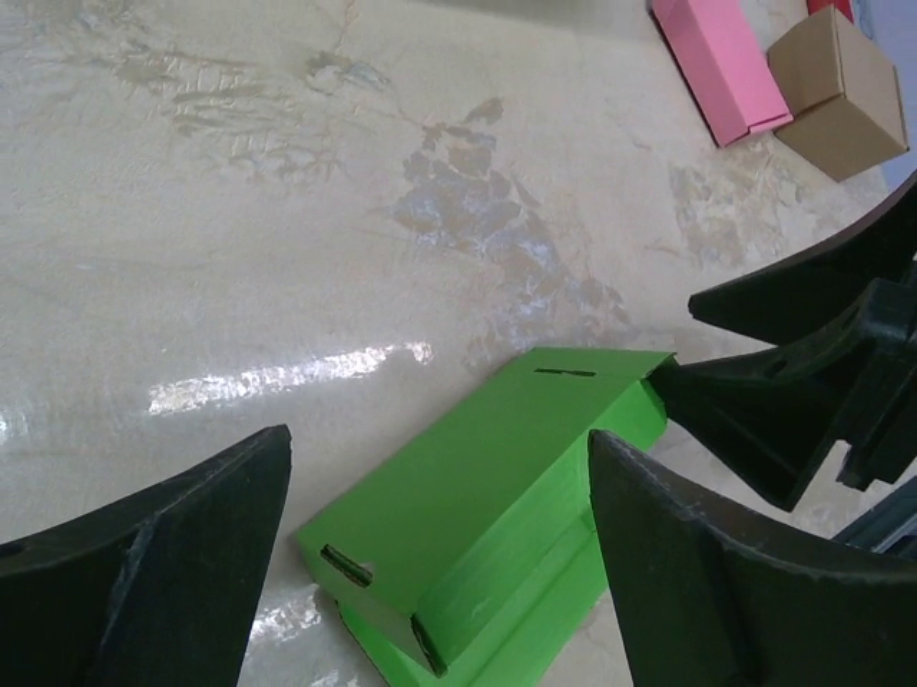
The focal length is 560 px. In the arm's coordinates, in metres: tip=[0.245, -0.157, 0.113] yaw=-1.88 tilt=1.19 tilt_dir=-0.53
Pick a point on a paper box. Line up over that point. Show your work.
Paper box: at (487, 501)
Where the gripper would land: (327, 469)
Offset right in the image ≈ 0.035 m
Offset up in the image ≈ -0.014 m
Image right, in the arm's axes = (cos(yaw), sin(yaw)) = (cos(-1.88), sin(-1.88)) = (-0.304, -0.953)
Image up, in the arm's axes = (-sin(yaw), cos(yaw)) = (0.953, -0.304)
Move = offset right · image right + offset up · image up = 0.035 · (-0.304, -0.953) + (-0.014) · (0.953, -0.304) = (-0.024, -0.029) m
Goal = tip + move = (0.245, -0.157) + (-0.024, -0.029) = (0.221, -0.186) m
Length of the move = √((-0.024)² + (-0.029)²) = 0.038 m
Lined up before moving (within 0.02 m)? 0.038 ≥ 0.02, so no
